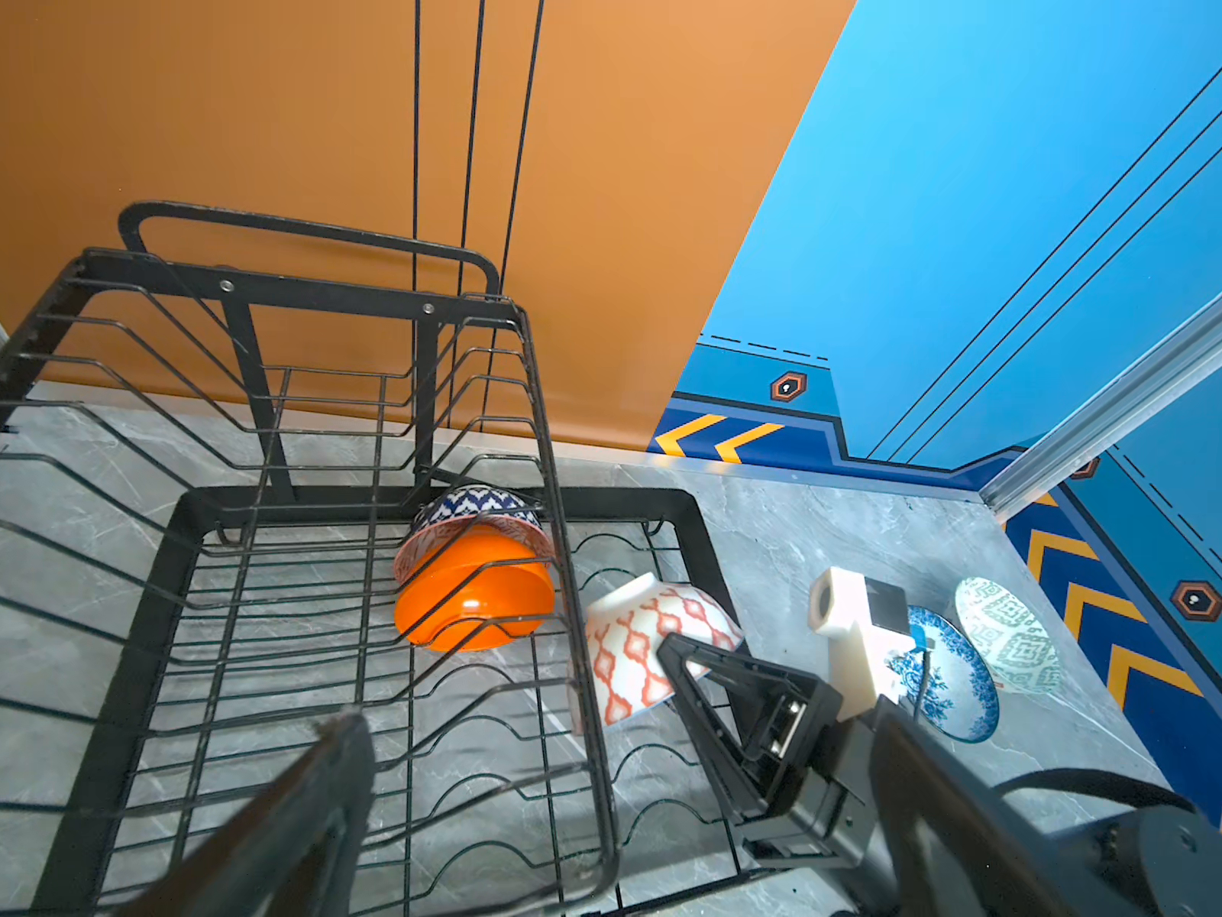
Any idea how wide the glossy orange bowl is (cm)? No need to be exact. 11
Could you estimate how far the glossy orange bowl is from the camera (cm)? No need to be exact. 37
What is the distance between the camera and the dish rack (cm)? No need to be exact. 32
